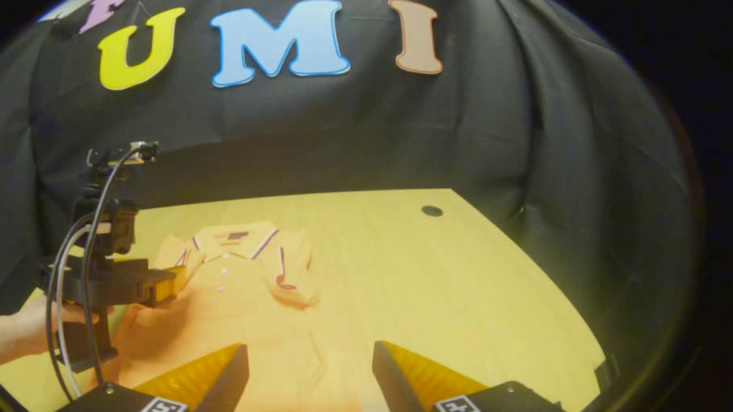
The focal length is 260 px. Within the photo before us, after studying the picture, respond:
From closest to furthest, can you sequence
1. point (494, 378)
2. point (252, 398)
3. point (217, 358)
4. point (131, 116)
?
point (217, 358) → point (252, 398) → point (494, 378) → point (131, 116)

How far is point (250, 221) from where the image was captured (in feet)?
1.754

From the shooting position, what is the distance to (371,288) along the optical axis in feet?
1.214

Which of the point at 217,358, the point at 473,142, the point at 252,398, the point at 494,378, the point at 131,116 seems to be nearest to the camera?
the point at 217,358

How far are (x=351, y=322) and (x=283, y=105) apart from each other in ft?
1.859

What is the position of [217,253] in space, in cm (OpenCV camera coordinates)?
(-27.0, 9.4, 40.0)

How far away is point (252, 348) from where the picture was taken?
0.241 metres

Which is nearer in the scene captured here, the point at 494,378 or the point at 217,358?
the point at 217,358

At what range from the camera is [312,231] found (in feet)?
1.668

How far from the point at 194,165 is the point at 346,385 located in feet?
2.196

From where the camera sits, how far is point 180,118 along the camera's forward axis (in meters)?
0.504

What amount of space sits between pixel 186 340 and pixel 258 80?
0.641 meters

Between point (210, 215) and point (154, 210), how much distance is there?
22.9 centimetres

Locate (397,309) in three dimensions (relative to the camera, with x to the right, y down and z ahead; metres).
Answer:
(0.049, 0.162, 0.335)

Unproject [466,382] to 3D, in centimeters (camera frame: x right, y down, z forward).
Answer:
(5.3, 8.7, 8.5)

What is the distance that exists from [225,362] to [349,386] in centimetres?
18.8

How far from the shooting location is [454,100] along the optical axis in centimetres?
67.1

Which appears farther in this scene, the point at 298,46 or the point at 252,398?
the point at 298,46

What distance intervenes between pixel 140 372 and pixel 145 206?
61.9 cm

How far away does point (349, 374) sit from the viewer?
231mm

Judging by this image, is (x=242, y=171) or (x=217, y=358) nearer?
(x=217, y=358)

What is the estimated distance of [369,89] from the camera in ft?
2.001

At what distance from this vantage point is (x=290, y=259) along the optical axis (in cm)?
38.3
